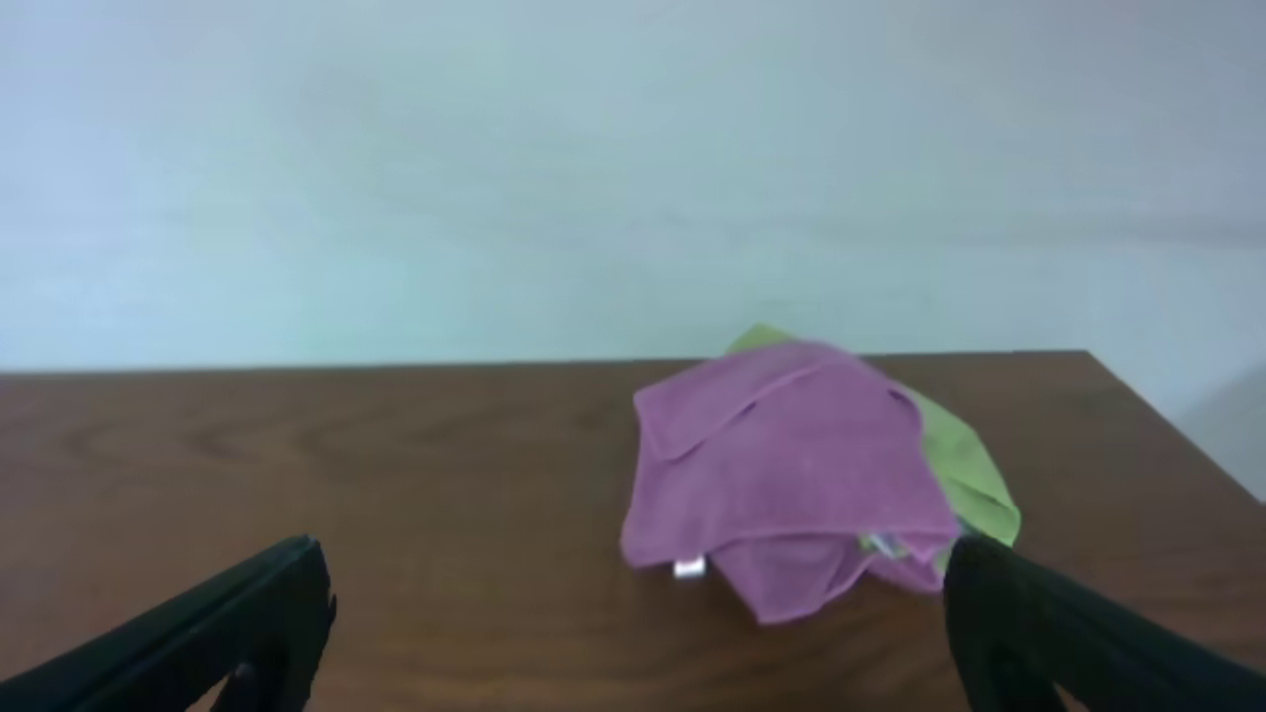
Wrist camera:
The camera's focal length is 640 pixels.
Q1. The purple microfibre cloth width? Answer in m.
A1. 0.212 m

